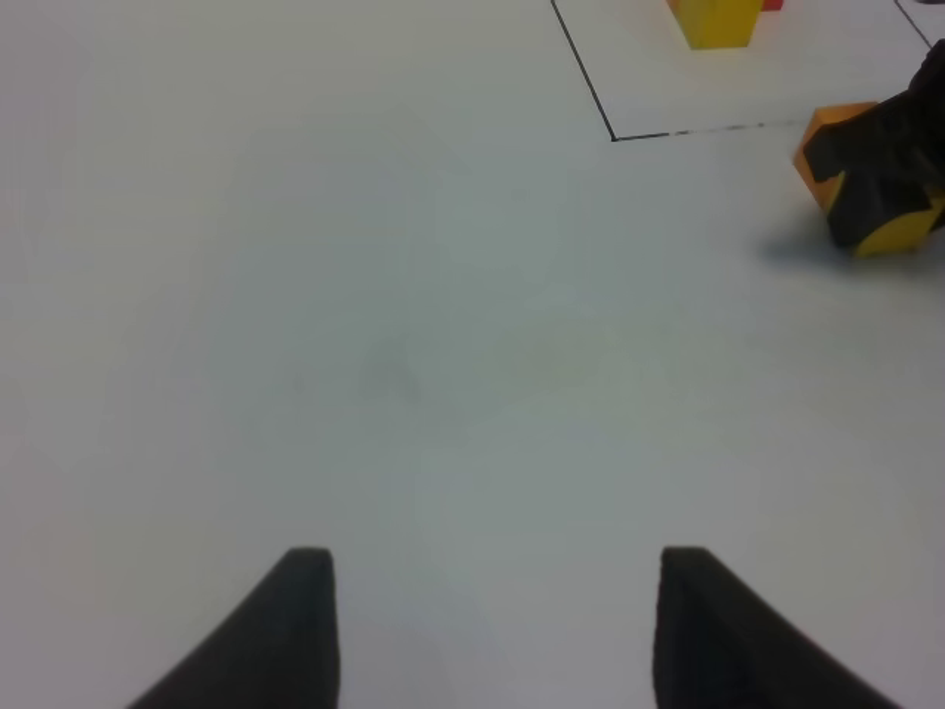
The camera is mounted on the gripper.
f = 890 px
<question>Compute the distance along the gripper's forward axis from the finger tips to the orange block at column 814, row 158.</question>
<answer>365 millimeters</answer>
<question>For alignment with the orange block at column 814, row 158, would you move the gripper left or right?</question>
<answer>Right</answer>
